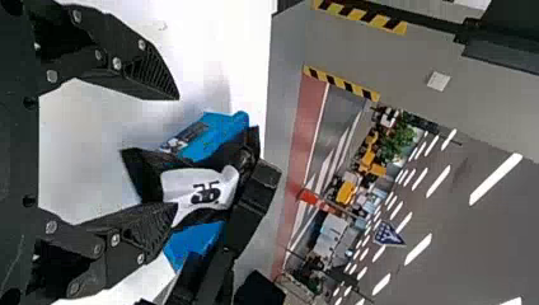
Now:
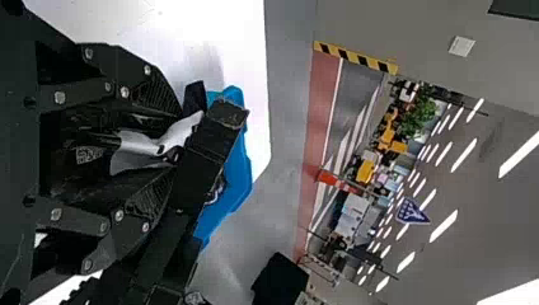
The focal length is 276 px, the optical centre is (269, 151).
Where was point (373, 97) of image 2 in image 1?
[355, 120]
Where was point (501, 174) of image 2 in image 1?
[472, 201]
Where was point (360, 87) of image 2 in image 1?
[344, 110]
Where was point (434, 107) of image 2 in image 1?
[412, 134]
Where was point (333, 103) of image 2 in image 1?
[318, 124]
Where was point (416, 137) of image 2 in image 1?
[394, 161]
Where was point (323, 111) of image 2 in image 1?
[308, 131]
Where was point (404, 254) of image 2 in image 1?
[380, 277]
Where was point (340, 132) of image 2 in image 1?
[322, 153]
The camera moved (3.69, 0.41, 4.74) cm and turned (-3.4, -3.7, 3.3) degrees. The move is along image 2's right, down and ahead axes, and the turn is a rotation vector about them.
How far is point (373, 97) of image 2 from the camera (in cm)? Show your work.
Match in image 1: (355, 120)
Lens distortion: small
Without the rotation = (355, 120) rotated by (3.4, 3.7, -3.3) degrees = (373, 97)
Parallax in x = 373 - 373 = 0 px, too small to triangulate
Depth by eye: about 653.2 cm
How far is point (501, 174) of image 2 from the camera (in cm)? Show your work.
Match in image 1: (472, 201)
Lens distortion: small
Without the rotation = (472, 201) rotated by (3.4, 3.7, -3.3) degrees = (501, 174)
Parallax in x = 501 - 501 = 0 px, too small to triangulate
Depth by eye: about 449.4 cm
